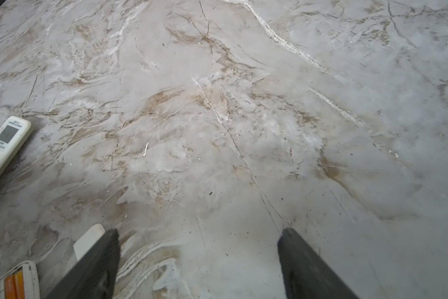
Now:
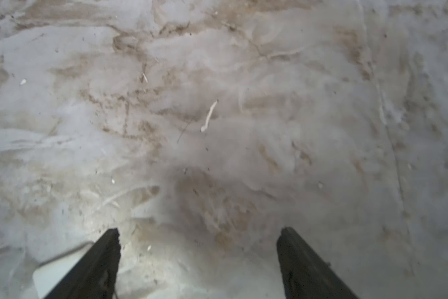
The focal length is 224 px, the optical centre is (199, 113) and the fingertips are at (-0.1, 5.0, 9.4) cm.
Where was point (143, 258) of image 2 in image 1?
[124, 222]
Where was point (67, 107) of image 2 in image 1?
[87, 167]
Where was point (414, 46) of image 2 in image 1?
[225, 90]
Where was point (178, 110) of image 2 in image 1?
[133, 151]
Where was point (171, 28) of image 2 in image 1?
[127, 122]
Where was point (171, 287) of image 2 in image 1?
[137, 232]
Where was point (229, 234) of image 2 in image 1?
[161, 195]
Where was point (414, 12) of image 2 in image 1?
[221, 79]
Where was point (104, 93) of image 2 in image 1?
[102, 156]
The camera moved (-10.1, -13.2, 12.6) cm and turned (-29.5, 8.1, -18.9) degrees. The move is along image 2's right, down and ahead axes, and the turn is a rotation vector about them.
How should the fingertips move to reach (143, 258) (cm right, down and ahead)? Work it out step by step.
Same point in image 1: (124, 222)
Lens distortion: small
Without the rotation = (124, 222) rotated by (29.5, -8.1, 18.9) degrees = (82, 69)
Parallax in y = 69 − 258 = -189 px
Pixels from centre = 69 − 113 = -44 px
Depth = (focal length × move down − pixels from centre × move ahead) ÷ parallax = (224 × (-13.2) − (-44) × 12.6) ÷ (-189) = (-2956.8 − (-554.4)) ÷ (-189) = -2402.4 ÷ (-189) = 12.7 cm
Right of the camera ≈ -3.2 cm
Down from the camera ≈ 7.7 cm
Offset = (right, down, depth) − fingertips = (-3.2, 7.7, 12.7) − (-0.1, 5.0, 9.4) = (-3.1, 2.7, 3.3) cm
Would the fingertips close on that exact spot? no
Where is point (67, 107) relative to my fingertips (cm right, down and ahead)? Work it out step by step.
Same point in image 1: (87, 167)
Lens distortion: small, but non-square pixels can throw off triangulation
Estimated depth ≈ 13.0 cm
Right of the camera = (x − centre x) × depth ÷ focal length = (67 − 199) × 13.0 ÷ 224 = -7.7 cm
Down from the camera = (y − centre y) × depth ÷ focal length = (107 − 113) × 13.0 ÷ 224 = -0.3 cm
Offset = (right, down, depth) − fingertips = (-7.7, -0.3, 13.0) − (-0.1, 5.0, 9.4) = (-7.6, -5.3, 3.6) cm
Would the fingertips close on that exact spot? no
